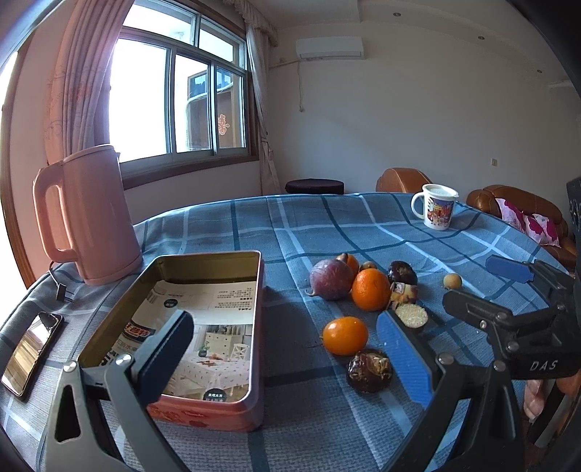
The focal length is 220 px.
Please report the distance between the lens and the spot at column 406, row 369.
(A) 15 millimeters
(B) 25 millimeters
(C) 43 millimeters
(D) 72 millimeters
D
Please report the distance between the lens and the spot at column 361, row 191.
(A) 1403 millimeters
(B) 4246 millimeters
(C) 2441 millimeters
C
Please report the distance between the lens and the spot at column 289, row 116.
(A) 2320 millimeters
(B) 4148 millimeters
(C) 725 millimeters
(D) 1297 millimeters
A
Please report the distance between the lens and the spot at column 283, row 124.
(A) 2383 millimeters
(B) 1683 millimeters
A
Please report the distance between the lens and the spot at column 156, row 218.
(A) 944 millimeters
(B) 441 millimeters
B
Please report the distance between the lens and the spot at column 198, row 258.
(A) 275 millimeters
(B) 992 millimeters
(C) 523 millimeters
A
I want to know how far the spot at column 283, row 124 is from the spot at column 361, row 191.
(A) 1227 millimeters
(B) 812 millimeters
A
